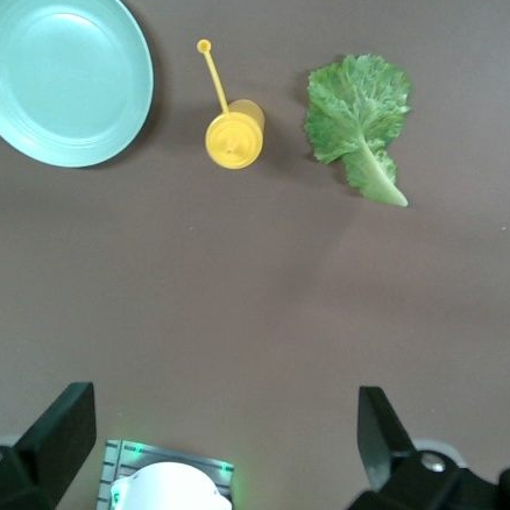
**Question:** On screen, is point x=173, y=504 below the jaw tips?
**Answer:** Yes.

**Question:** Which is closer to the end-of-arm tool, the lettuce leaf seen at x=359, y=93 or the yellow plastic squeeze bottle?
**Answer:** The yellow plastic squeeze bottle.

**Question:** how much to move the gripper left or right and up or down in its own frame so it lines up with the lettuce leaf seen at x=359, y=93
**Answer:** Right: 120 mm, up: 170 mm.

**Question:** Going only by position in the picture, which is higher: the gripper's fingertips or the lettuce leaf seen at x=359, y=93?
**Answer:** The lettuce leaf seen at x=359, y=93.

